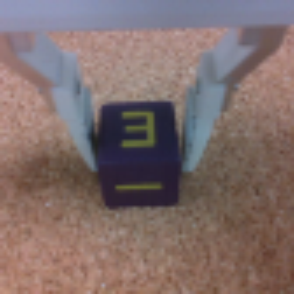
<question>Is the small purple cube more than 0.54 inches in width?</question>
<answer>yes</answer>
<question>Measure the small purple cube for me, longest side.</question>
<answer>about 1.8 inches</answer>
